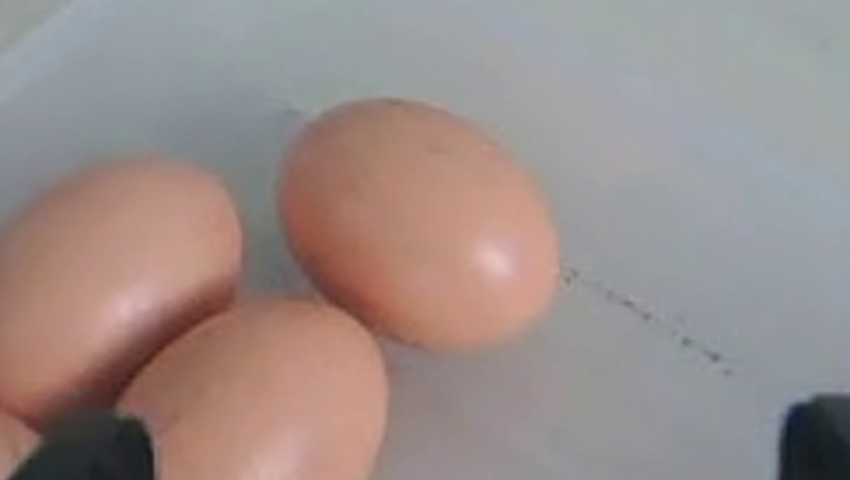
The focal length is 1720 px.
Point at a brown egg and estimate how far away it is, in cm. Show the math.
Location: (414, 218)
Edge pixels: (295, 141), (543, 306)
Apparent size = sqrt((543 - 295)^2 + (306 - 141)^2) = 298 px
Actual size ≈ 5.7 cm
Depth = focal length * actual size / apparent size = 1720 * 5.7 / 298 = 32.9 cm
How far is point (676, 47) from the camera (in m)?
0.396
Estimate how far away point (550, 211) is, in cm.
36.2
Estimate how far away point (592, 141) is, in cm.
37.7
